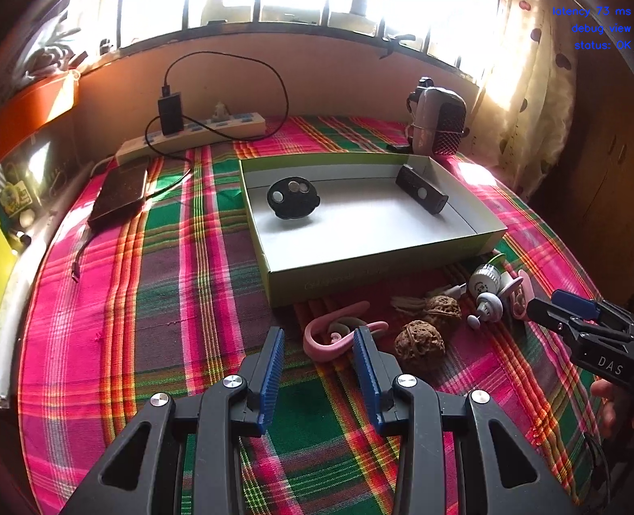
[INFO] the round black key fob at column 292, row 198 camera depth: 21.0 centimetres.
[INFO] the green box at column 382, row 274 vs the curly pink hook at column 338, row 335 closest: The curly pink hook.
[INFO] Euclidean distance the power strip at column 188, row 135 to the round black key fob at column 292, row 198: 24.7 centimetres.
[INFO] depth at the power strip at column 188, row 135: 31.4 centimetres.
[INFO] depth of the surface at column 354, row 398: 12.1 centimetres.
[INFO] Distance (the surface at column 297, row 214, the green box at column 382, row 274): 8.9 centimetres.
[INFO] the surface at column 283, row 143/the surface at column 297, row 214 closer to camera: The surface at column 297, row 214.
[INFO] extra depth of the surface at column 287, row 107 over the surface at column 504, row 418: 40.5 centimetres.
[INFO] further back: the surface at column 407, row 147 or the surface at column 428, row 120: The surface at column 407, row 147.
